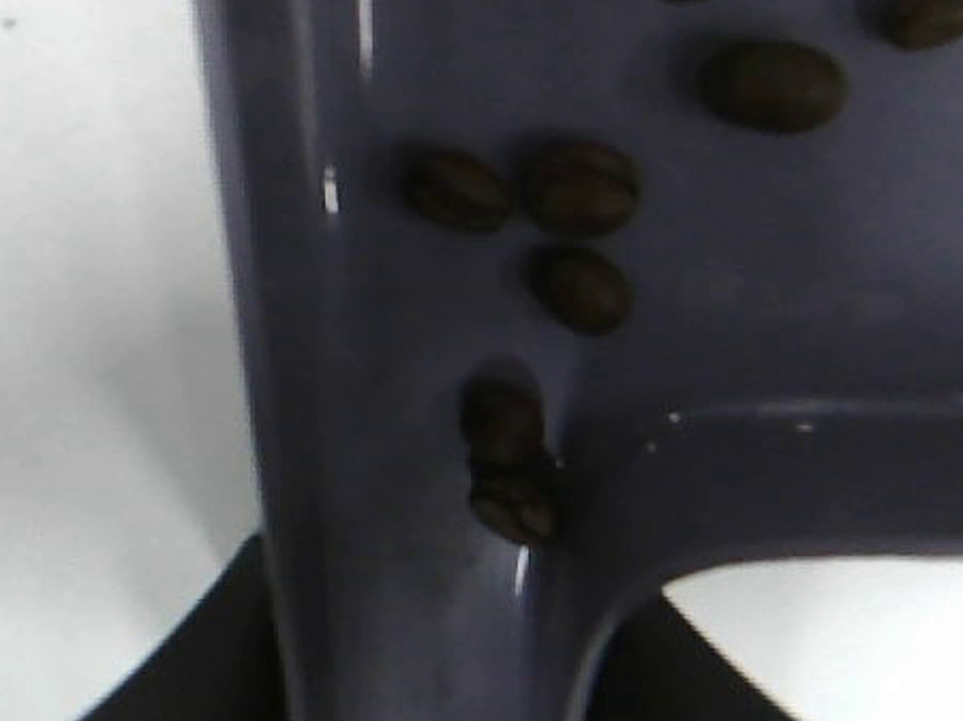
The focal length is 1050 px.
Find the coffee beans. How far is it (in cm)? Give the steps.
Position in the image: (576, 193)
Edges: (520, 176), (639, 202)
Size in pixels = √((639 − 520)² + (202 − 176)²) = 122 px
Physical size ≈ 1.1 cm
Depth = focal length × physical size / size in pixels = 1050 × 1.1 / 122 = 9.5 cm
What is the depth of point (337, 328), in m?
0.10
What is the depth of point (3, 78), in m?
0.09
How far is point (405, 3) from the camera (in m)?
0.09
